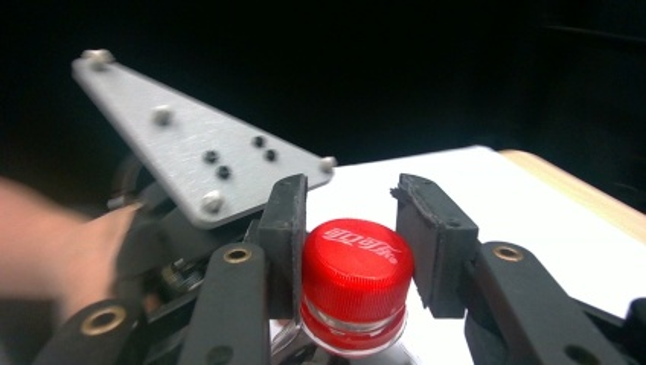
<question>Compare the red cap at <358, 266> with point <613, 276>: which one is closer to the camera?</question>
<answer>the red cap at <358, 266></answer>
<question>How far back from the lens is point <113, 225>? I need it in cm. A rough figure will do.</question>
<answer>approx. 17 cm</answer>
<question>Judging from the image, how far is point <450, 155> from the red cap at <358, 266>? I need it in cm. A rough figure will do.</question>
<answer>approx. 53 cm</answer>
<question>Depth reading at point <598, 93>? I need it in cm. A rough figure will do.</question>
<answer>approx. 127 cm</answer>
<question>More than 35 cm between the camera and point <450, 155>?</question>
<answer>yes</answer>
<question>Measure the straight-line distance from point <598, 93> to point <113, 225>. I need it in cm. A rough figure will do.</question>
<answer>approx. 166 cm</answer>
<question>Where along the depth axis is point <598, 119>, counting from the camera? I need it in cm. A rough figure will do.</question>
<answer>approx. 131 cm</answer>
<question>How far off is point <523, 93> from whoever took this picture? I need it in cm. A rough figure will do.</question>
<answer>approx. 143 cm</answer>
